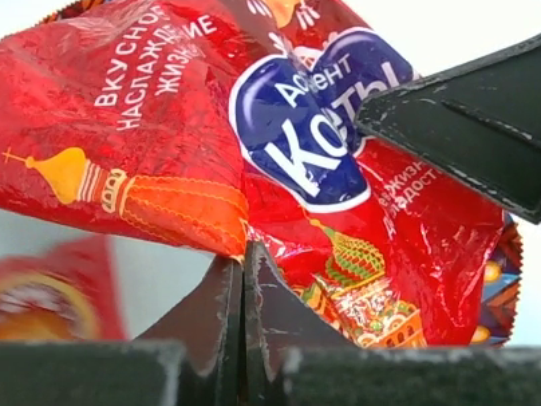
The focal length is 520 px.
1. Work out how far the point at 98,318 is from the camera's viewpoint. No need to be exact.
Approx. 0.25 m
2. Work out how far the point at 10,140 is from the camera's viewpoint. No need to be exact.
Approx. 0.15 m
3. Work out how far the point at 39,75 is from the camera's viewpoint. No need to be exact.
Approx. 0.16 m
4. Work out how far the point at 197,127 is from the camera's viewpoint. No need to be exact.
Approx. 0.15 m
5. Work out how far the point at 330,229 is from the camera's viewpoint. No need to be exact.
Approx. 0.16 m
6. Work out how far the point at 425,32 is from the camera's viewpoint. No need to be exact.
Approx. 0.51 m
